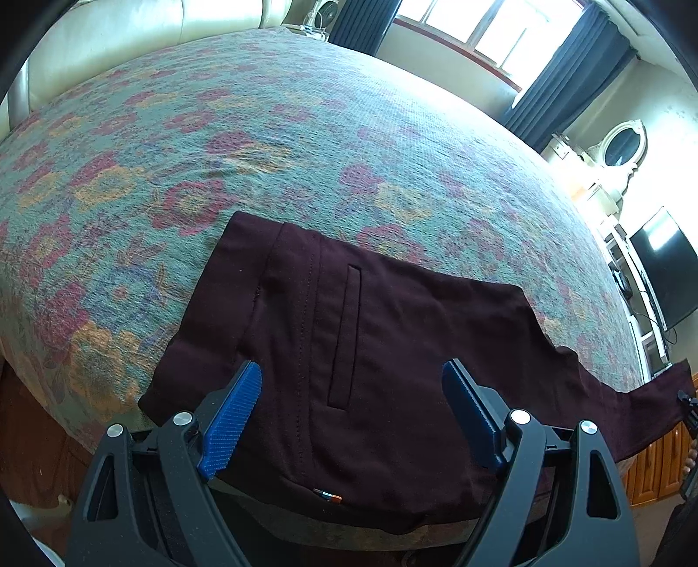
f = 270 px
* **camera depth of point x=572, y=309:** 34 cm
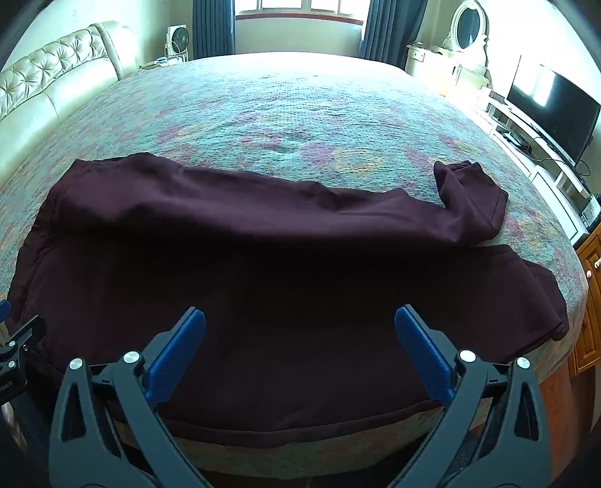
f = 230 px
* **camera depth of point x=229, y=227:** 16 cm
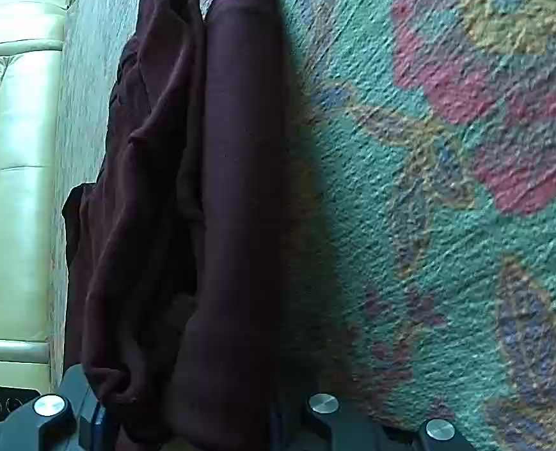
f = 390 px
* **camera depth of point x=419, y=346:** 8 cm
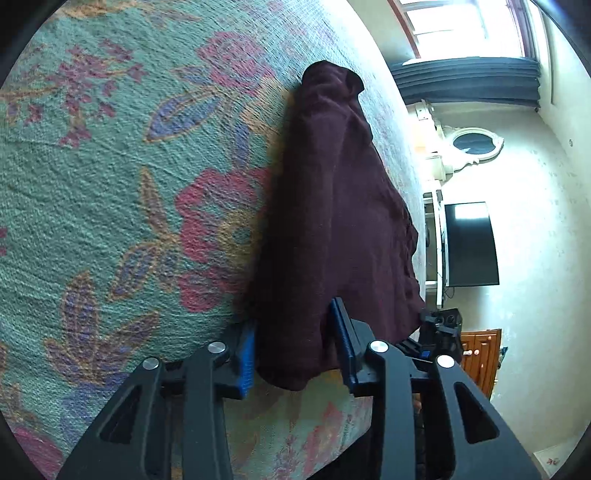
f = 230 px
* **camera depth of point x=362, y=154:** 18 cm
